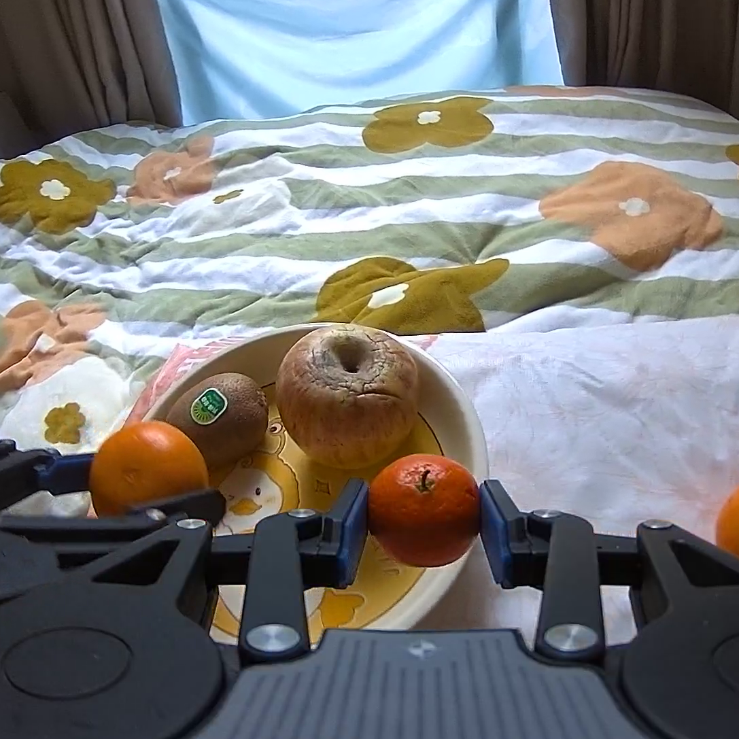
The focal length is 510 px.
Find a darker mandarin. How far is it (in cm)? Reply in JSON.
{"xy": [424, 511], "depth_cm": 12.8}
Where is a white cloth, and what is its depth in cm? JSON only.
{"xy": [652, 416], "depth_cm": 26.6}
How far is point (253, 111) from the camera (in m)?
1.349
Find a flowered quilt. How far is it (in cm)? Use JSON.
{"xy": [346, 226], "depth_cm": 77.0}
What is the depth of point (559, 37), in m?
1.126
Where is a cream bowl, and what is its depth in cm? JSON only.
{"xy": [468, 423], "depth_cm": 24.1}
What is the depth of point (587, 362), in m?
0.298
